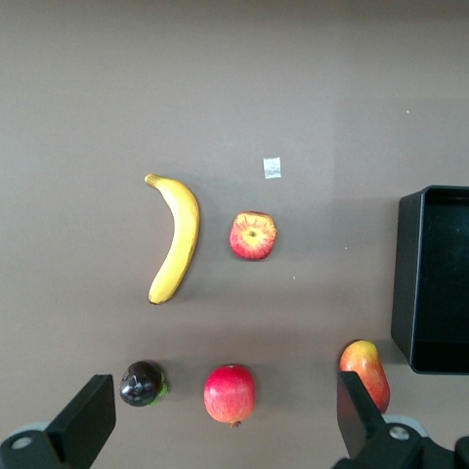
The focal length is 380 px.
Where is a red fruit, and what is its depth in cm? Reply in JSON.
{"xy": [231, 385], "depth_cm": 52.6}
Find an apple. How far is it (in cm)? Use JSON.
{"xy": [361, 359], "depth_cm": 53.7}
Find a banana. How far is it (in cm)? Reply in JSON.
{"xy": [178, 195], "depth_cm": 54.1}
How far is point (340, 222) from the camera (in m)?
0.568
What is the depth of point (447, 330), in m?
0.577
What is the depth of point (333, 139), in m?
0.560
